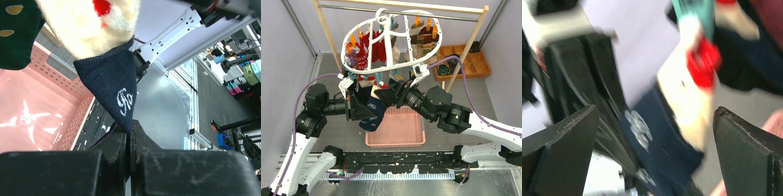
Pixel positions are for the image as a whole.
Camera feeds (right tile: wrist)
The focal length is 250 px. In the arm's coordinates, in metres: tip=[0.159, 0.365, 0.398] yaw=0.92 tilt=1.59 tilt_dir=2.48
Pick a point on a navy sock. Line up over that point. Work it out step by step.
Navy sock: at (661, 144)
Where the gripper would land: (676, 129)
Error right in the picture ≈ -0.020 m
Error up in the picture ≈ 0.000 m
Picture right, in the arm's axes = (cos(yaw), sin(yaw)) = (cos(0.92), sin(0.92)) = (0.606, 0.796)
Picture up, in the arm's axes = (-sin(yaw), cos(yaw)) = (-0.796, 0.606)
Move = error right × picture right + error up × picture up = -0.020 × (0.606, 0.796) + 0.000 × (-0.796, 0.606) = (-0.012, -0.016) m
New position = tip + move = (0.159, 0.365) + (-0.012, -0.016) = (0.147, 0.349) m
Length of the move = √((-0.012)² + (-0.016)²) = 0.02000 m
Lined up before the move (within 0.02 m)? 0.02000 ≥ 0.02, so no
